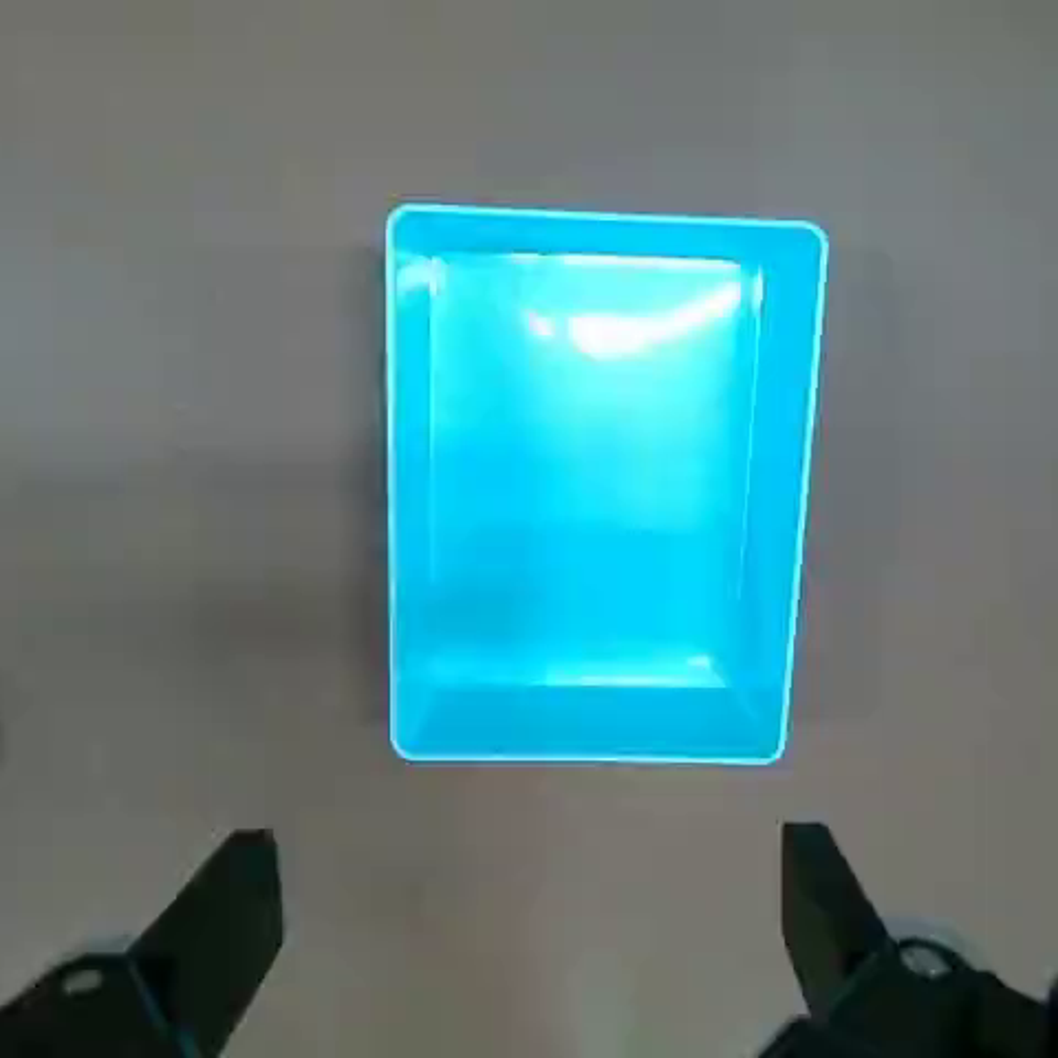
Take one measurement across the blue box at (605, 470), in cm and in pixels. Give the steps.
Actual size ≈ 32.1 cm
Opposite edges: (603, 760), (607, 212)
Size in pixels = √((607 − 603)² + (760 − 212)²) = 548 px
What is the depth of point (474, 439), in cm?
57.2
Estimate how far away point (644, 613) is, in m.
0.601
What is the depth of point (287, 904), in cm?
63.7
